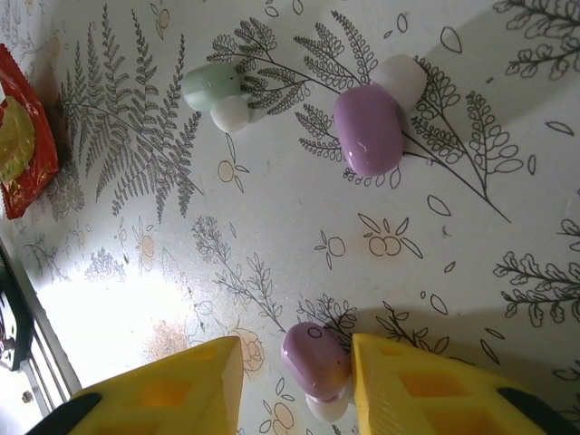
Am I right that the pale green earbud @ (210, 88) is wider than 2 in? no
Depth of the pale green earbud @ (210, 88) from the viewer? 112 mm
